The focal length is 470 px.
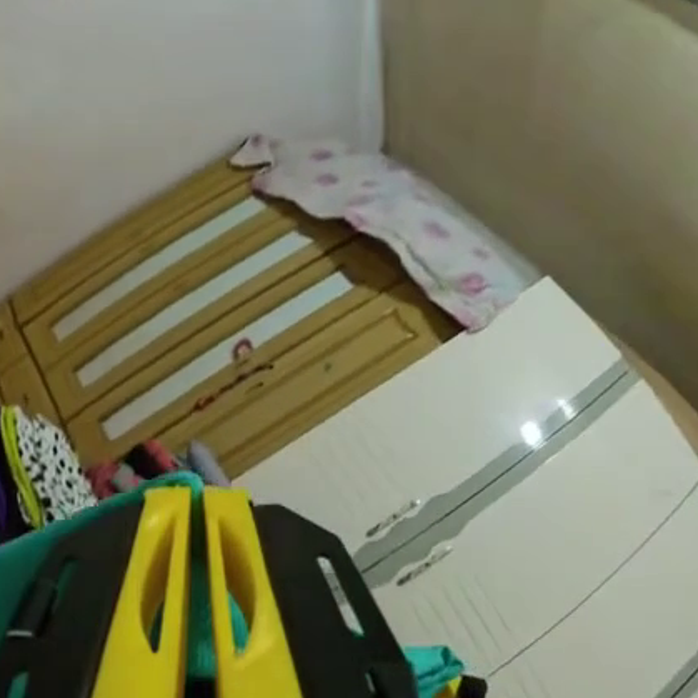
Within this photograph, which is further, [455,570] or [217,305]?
[217,305]

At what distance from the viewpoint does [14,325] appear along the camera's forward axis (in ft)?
8.97

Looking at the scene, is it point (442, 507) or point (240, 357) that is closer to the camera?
point (442, 507)

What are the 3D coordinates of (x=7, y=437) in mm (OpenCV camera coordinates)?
(-865, 179, 974)

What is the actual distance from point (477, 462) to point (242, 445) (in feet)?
3.70

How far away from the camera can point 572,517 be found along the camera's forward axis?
78.99 inches

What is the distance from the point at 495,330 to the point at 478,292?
0.26 meters

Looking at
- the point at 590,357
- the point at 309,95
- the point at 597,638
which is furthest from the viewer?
the point at 309,95

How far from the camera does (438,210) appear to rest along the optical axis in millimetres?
2952

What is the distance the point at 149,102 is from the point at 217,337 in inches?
62.42

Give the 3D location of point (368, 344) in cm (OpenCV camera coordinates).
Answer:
(10.6, -2.9, 257.1)

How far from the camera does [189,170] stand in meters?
3.28

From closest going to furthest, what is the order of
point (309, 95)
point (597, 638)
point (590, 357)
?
point (597, 638), point (590, 357), point (309, 95)

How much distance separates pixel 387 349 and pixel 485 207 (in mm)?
1895

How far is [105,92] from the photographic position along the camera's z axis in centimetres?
243.4

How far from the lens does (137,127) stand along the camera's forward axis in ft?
9.02

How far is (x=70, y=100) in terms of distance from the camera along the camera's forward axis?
2311 millimetres

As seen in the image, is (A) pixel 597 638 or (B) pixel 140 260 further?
(B) pixel 140 260

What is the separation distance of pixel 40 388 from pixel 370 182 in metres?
2.46

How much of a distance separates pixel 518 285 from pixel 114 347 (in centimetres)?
240.2

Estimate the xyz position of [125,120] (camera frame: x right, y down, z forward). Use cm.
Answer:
(-124.2, -152.3, 265.8)

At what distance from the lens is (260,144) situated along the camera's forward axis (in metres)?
3.32

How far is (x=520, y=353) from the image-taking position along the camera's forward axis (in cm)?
242.7
